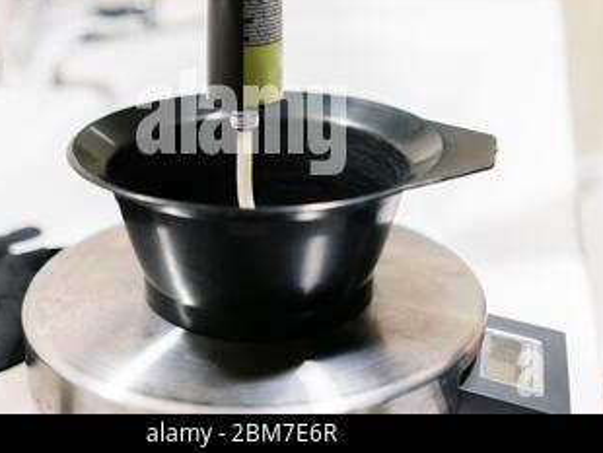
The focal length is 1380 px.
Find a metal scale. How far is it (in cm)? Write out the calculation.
Pixel: (292, 376)
Edges: (28, 337), (565, 356)
Apparent span = √((565 - 28)² + (356 - 337)²) = 537 px
Actual span ≈ 20.3 cm
Distance from the camera = focal length × actual span / apparent span = 1380 × 20.3 / 537 = 52.2 cm
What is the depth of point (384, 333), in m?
0.53
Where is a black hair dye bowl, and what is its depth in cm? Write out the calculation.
Pixel: (288, 218)
Edges: (125, 222), (491, 164)
Apparent span = √((491 - 125)² + (222 - 164)²) = 371 px
Actual span ≈ 14.1 cm
Distance from the camera = focal length × actual span / apparent span = 1380 × 14.1 / 371 = 52.4 cm
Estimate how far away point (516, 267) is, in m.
0.63
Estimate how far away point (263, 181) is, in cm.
60.9
